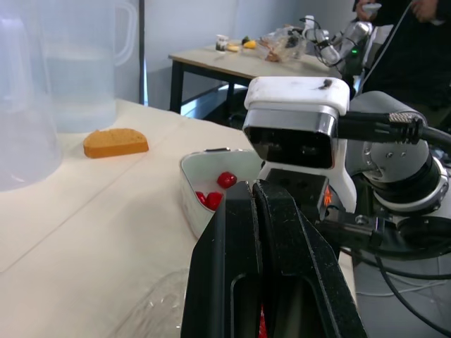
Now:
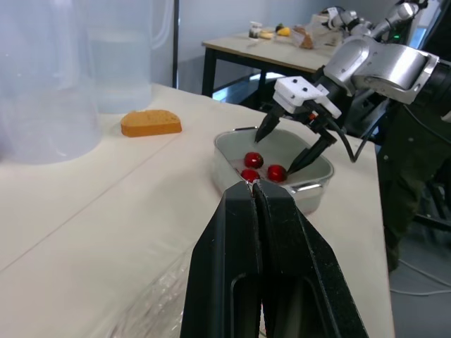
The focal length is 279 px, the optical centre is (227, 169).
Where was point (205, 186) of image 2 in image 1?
[173, 209]
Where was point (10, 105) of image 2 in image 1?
out of view
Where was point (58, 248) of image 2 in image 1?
[10, 290]
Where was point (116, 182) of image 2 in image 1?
[78, 209]
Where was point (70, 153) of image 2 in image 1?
[26, 178]
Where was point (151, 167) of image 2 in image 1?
[117, 191]
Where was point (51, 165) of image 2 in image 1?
[3, 192]
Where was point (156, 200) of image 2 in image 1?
[121, 227]
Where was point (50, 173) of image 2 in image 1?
[2, 202]
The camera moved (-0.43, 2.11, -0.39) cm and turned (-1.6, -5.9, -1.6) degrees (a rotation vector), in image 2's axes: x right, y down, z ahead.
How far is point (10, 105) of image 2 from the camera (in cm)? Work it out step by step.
Match in image 1: out of view, so can't triangulate
Estimated depth ≈ 38.2 cm
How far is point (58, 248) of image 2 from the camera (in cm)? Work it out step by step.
Match in image 1: (10, 290)
Lens distortion: small
With the camera's turn undone = (10, 290) rotated by (1.6, 5.9, 1.6) degrees = (52, 268)
Disparity in y = 268 − 248 = 20 px
Pixels from centre = 268 − 169 = 99 px
Depth = (focal length × move down − pixels from centre × move ahead) ÷ disparity = (279 × 2.11 − 99 × (-0.39)) ÷ 20 = (588.69 − (-38.61)) ÷ 20 = 627.3 ÷ 20 = 31.4 cm
